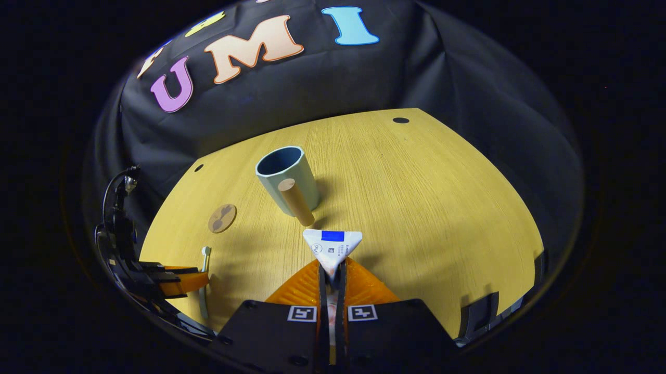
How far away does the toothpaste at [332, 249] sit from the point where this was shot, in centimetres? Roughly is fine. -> 13 centimetres
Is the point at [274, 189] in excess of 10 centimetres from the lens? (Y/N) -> Y
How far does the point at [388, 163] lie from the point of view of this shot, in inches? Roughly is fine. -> 13 inches
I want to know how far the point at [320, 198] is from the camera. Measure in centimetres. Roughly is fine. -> 29 centimetres
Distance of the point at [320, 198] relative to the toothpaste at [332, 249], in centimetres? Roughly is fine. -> 17 centimetres
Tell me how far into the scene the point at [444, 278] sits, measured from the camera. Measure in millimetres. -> 145 millimetres
